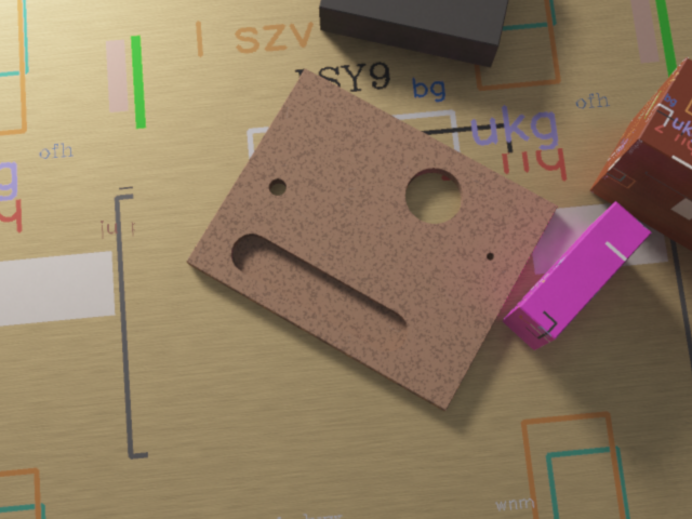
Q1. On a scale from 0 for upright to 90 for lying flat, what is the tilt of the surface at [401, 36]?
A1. 0°

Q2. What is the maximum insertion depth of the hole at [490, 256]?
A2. 5 millimetres

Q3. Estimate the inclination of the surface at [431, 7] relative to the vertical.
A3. 90°

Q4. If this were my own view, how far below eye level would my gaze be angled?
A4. 79°

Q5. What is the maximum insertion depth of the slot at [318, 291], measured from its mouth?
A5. 8 millimetres

